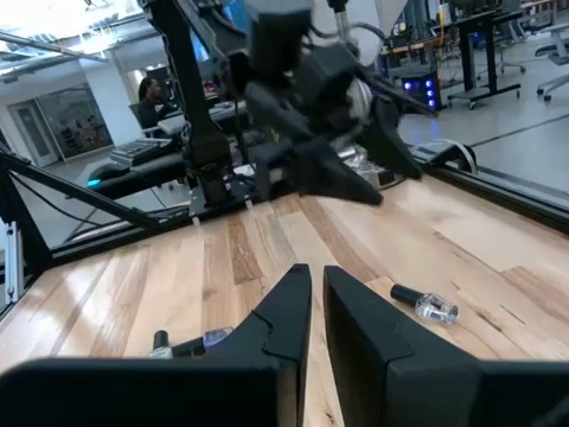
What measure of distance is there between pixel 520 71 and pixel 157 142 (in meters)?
5.56

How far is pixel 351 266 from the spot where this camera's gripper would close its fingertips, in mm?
364

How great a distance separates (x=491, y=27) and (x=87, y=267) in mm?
5384

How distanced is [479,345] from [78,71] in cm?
540.1

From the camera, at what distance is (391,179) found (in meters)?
0.66

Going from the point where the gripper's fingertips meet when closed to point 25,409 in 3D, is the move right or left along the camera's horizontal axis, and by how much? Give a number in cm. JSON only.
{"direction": "left", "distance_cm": 3.4}

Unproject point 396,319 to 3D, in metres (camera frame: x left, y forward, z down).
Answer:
(-0.021, 0.072, 0.020)

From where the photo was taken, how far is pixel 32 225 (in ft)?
2.31

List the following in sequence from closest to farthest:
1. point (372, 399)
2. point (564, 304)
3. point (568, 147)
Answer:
point (372, 399) < point (564, 304) < point (568, 147)

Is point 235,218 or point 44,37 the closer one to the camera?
point 235,218

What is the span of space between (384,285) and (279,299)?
1.158ft

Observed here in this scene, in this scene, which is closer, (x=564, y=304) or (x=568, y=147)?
(x=564, y=304)

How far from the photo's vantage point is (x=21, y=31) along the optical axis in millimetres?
4255

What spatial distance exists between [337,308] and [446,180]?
1.955 feet

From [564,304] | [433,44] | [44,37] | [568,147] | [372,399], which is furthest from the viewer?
[433,44]

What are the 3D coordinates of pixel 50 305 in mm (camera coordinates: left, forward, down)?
(357, 573, 140)

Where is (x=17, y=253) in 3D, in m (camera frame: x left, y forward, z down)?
(0.475, 0.667, 0.071)

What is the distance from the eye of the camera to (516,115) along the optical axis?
4051 millimetres

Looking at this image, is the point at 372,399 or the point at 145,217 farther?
the point at 145,217

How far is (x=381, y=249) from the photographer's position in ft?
1.58

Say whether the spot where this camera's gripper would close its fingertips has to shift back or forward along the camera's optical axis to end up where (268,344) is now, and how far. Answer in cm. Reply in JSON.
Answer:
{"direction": "back", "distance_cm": 4.7}

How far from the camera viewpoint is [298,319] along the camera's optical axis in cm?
7.2

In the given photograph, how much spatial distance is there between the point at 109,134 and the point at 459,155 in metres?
5.06

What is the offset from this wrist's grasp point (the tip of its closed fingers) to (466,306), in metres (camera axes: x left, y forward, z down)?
(-0.157, 0.240, 0.066)

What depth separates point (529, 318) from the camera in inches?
12.52

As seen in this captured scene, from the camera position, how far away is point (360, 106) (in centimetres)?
37.7

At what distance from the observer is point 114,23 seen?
4608 mm
